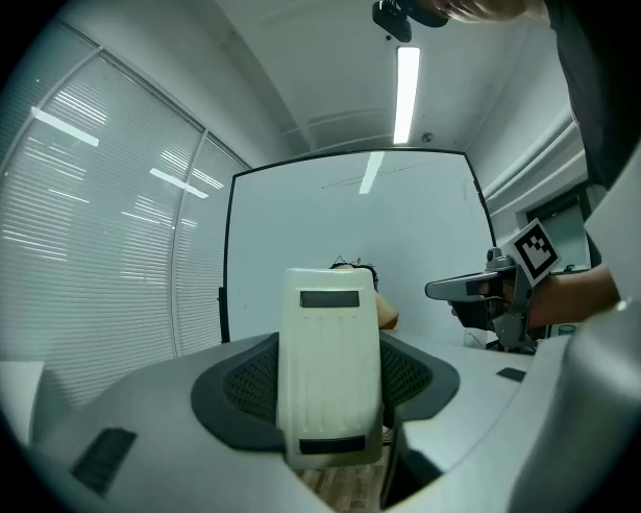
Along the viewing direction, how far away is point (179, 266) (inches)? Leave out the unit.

32.0

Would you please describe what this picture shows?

A wide-angle view of a room shows a pale, upright panel with dark strips in the foreground, a person partly hidden behind it, a hand-held device on the right, and window blinds on the left.

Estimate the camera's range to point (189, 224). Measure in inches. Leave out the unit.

34.7

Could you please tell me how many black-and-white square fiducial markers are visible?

One

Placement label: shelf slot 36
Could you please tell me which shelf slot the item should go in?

The item should go in shelf slot 36.

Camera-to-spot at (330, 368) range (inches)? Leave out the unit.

2.8

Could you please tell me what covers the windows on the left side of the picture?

Horizontal blinds

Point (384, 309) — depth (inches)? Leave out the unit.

4.0

